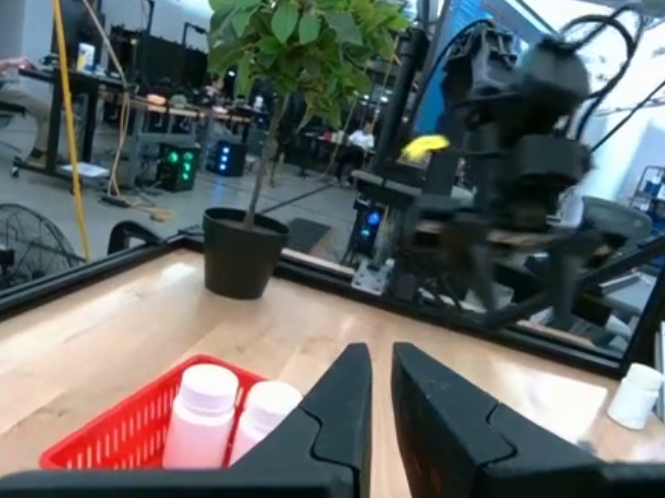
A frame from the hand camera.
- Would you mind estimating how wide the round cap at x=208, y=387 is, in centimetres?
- Roughly 3.5cm.
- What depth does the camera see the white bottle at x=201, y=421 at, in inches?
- It's 11.6in away.
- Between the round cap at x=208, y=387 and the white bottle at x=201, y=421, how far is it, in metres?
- Roughly 0.020m.
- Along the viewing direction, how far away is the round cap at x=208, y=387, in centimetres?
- It's roughly 30.4cm from the lens.
